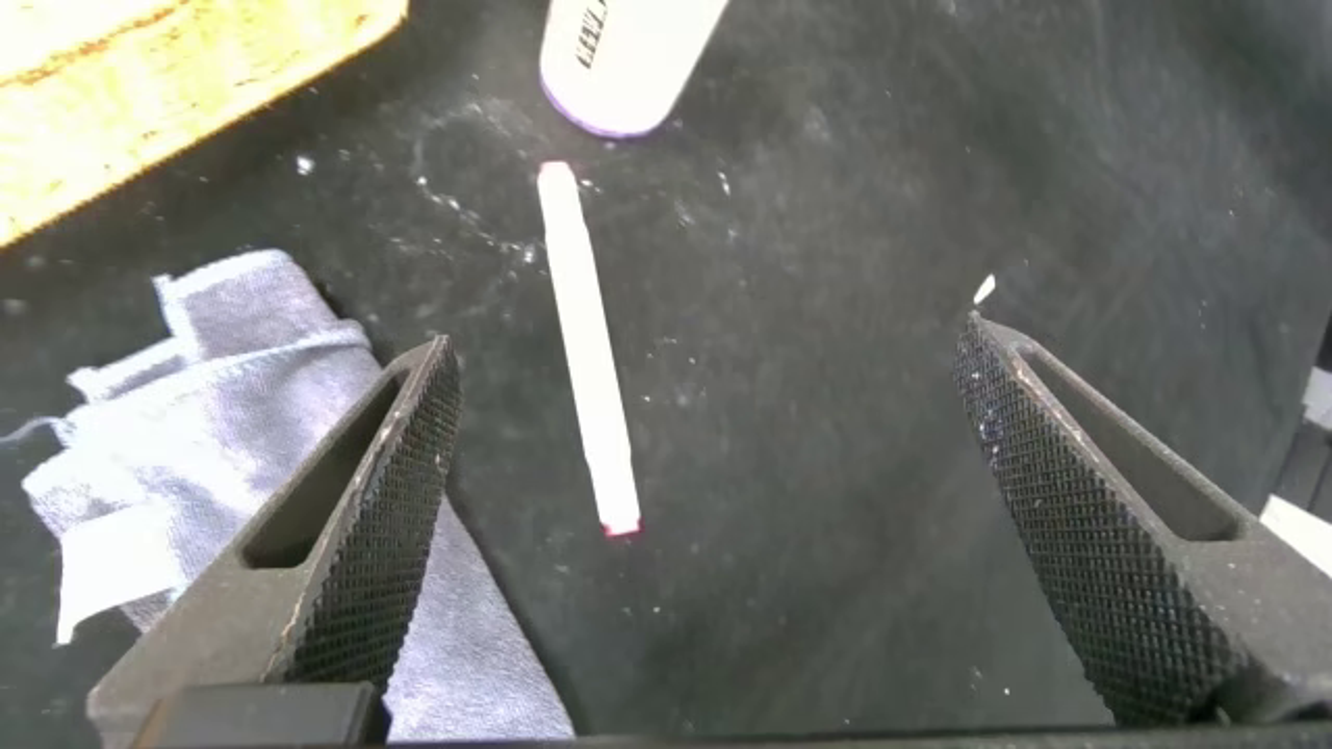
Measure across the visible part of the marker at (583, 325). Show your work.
True size ≈ 15.7 cm
Opposite edges: (553, 163), (623, 533)
Size in pixels = sqrt((623 - 553)^2 + (533 - 163)^2) = 377 px
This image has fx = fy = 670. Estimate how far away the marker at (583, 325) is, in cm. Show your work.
Depth = focal length * true size / size in pixels = 670 * 15.7 / 377 = 27.9 cm
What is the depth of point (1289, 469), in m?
0.405
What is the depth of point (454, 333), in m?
0.259
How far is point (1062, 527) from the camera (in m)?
0.090
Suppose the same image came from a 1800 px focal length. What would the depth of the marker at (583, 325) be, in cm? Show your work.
Depth = focal length * true size / size in pixels = 1800 * 15.7 / 377 = 75.0 cm
